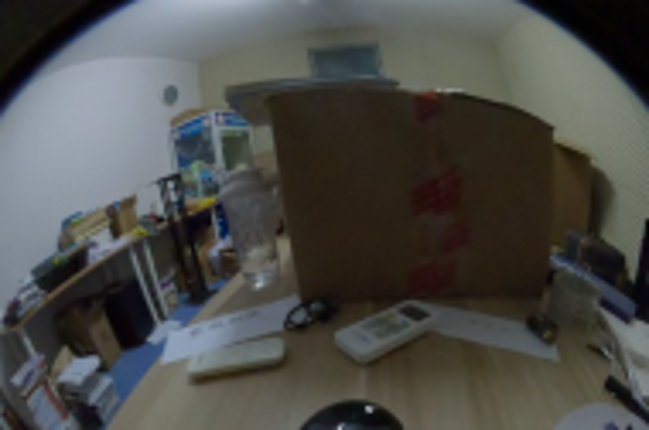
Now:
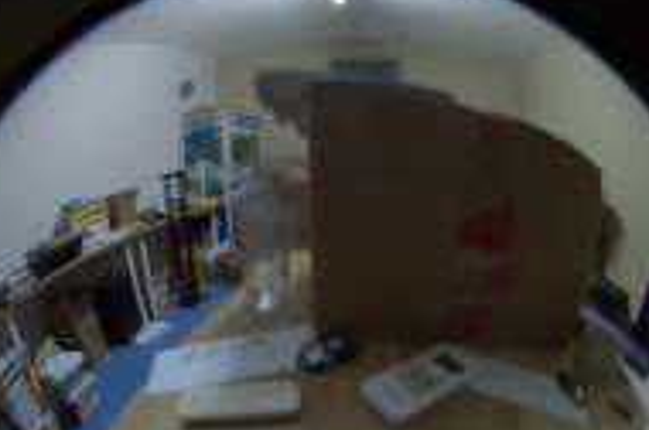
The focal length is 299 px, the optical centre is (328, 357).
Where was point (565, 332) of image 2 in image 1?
[534, 281]
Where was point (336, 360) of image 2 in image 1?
[317, 319]
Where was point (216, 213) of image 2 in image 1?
[215, 210]
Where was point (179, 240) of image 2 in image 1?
[181, 241]
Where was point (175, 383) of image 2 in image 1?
[184, 353]
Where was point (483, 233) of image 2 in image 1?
[434, 198]
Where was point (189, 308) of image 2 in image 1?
[197, 304]
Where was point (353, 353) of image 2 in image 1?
[331, 312]
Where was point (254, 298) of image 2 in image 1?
[250, 280]
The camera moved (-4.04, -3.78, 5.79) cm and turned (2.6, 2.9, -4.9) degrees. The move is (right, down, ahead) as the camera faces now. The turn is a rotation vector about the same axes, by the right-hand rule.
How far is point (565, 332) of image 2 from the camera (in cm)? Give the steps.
Same point in image 1: (534, 281)
Lens distortion: too large to triangulate
Depth: about 35.7 cm
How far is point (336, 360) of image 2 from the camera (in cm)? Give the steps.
Same point in image 1: (317, 319)
Lens distortion: small
Without the rotation = (317, 319) rotated by (-2.6, -2.9, 4.9) degrees = (305, 331)
Parallax in x = 305 - 336 = -31 px
Pixels from centre = 305 - 328 = -23 px
Depth = (focal length * move right - pixels from centre * move ahead) / parallax = (299 * (-4.04) - (-23) * 5.79) / (-31) = (-1207.96 - (-133.17)) / (-31) = -1074.79 / (-31) = 34.7 cm
